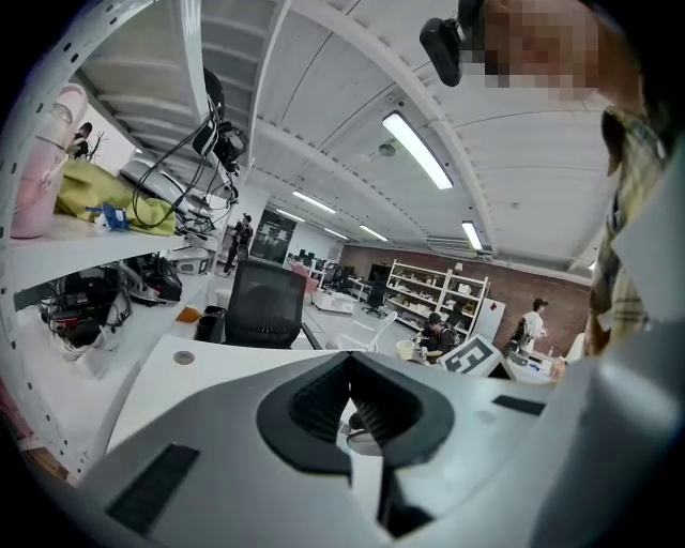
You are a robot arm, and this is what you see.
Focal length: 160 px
**Question:** Please determine how far apart point (277, 177) and point (275, 258) are.
[A] 4.64 meters [B] 2.33 meters
**Answer:** [B] 2.33 meters

**Question:** distance from camera to point (275, 258)?
[A] 4.67 meters [B] 6.79 meters [C] 9.88 meters
**Answer:** [A] 4.67 meters

**Question:** What's the range from the camera to point (353, 217)?
[A] 4.83 meters [B] 2.48 meters [C] 1.27 meters
**Answer:** [A] 4.83 meters

